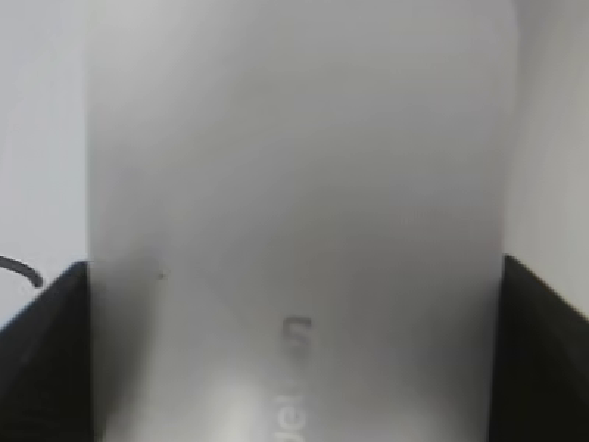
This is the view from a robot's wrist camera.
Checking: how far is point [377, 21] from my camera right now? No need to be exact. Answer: 10 centimetres
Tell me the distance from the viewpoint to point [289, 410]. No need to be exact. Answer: 11 centimetres
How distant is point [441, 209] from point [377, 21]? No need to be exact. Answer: 3 centimetres
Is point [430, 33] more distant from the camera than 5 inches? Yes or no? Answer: no
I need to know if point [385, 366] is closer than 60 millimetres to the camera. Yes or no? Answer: no
